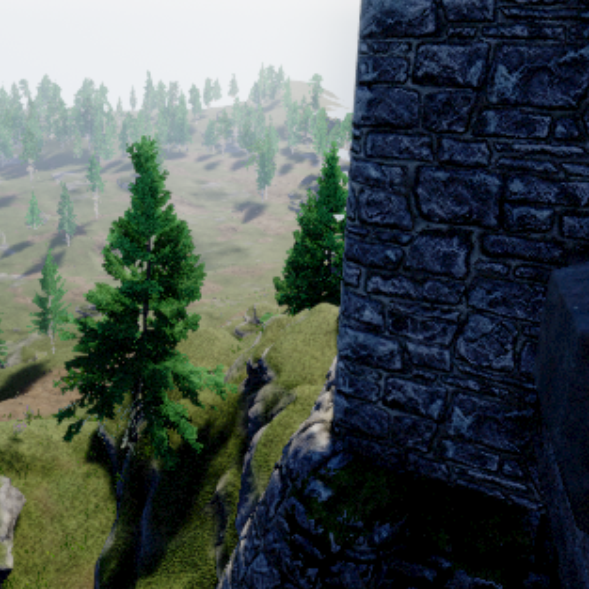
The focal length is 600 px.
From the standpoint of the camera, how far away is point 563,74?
7.65m

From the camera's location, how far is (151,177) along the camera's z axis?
1531 cm

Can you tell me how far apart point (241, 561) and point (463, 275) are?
6.54 metres

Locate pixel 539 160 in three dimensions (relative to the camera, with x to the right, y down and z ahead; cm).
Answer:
(307, -177, 813)

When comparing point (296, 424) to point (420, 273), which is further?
point (296, 424)

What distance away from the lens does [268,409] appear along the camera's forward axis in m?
17.4

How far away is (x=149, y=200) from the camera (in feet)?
49.7

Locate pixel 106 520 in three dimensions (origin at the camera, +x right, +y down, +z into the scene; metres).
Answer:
(-6.18, 7.12, 20.22)

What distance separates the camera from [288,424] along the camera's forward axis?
52.2 feet

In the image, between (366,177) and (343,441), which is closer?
(366,177)

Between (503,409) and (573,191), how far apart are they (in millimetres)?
3306

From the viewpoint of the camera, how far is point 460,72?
7937 millimetres

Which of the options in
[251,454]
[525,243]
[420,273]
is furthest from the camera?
[251,454]

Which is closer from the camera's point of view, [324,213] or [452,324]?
[452,324]

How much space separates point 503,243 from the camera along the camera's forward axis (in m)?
8.68

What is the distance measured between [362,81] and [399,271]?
2820 mm

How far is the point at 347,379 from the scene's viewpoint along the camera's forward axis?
33.8 ft

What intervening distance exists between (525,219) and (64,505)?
18.0m

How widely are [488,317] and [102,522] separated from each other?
15739 mm

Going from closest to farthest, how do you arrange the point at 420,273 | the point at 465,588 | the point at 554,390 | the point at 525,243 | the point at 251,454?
1. the point at 554,390
2. the point at 525,243
3. the point at 420,273
4. the point at 465,588
5. the point at 251,454

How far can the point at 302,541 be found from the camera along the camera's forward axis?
1054 cm

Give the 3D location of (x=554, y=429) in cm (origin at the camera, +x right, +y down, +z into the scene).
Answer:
(212, 106, 579)

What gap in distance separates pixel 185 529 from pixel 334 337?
23.3ft
